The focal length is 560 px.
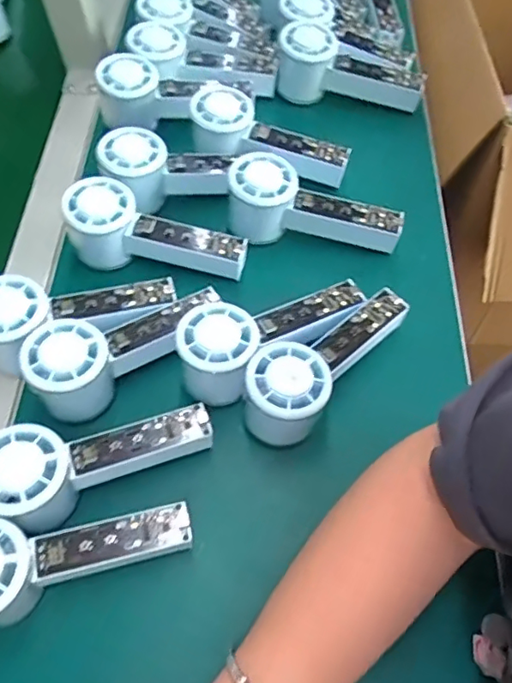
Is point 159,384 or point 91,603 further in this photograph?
point 159,384

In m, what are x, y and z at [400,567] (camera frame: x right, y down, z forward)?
(0.078, 0.122, 0.298)

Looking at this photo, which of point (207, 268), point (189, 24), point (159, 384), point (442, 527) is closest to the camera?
point (442, 527)

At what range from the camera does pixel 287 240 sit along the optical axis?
506 mm

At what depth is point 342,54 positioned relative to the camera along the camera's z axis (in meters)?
0.58

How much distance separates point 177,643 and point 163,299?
243mm

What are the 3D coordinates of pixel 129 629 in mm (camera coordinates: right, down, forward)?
(-81, 184, 355)

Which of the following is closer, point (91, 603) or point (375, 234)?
point (91, 603)

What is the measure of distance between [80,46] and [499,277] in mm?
510

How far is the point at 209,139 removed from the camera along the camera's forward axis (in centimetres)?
51.9

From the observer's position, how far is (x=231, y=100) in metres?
0.52

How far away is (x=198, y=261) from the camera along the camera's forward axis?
47.2 centimetres

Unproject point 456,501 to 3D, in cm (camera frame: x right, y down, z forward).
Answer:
(10.3, 8.2, 28.2)

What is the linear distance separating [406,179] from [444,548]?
0.44 metres

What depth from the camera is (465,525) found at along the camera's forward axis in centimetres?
29.0

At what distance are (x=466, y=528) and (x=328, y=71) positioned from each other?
46.9 cm

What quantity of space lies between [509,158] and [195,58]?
0.33 meters

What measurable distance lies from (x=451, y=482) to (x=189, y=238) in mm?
286

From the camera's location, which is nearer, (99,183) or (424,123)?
(99,183)

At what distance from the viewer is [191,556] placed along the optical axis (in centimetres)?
37.5

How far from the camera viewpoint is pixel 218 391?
1.385 feet

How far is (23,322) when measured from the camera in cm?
40.4

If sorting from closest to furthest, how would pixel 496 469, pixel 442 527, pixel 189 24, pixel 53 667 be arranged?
pixel 496 469 < pixel 442 527 < pixel 53 667 < pixel 189 24
